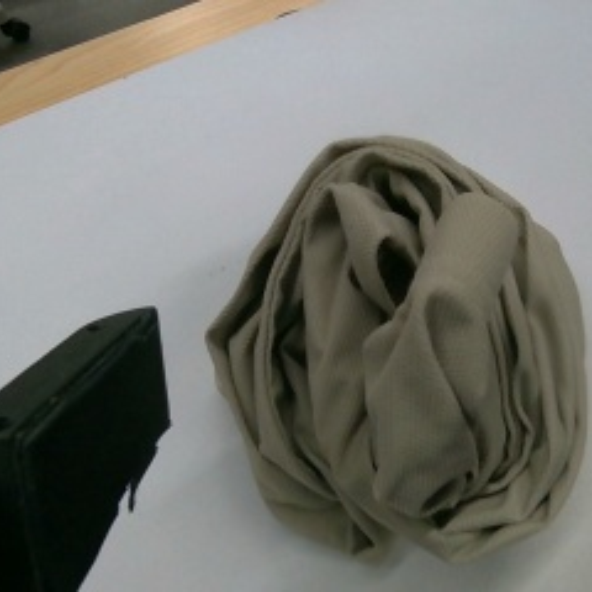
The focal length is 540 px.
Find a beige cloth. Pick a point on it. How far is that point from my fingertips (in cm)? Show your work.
Where the fingertips would meet: pixel (396, 331), depth ≈ 11.4 cm
Beige cloth: pixel (395, 334), depth ≈ 10.9 cm
Forward = object depth − fingertip depth = 10.9 − 11.4 = -0.5 cm
Right of the fingertips ≈ 0.0 cm
Down from the fingertips ≈ 0.0 cm
Distance = √(forward² + right² + down²) = √((-0.5)² + 0.0² + 0.0²) = 0.5 cm
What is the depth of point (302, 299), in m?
0.154
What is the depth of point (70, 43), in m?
1.503
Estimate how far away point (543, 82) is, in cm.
33.8
